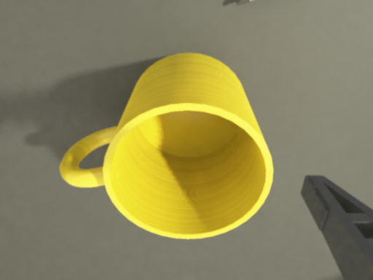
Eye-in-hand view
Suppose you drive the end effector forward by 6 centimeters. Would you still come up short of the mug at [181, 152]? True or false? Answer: True.
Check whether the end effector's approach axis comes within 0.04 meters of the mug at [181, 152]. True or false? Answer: False.
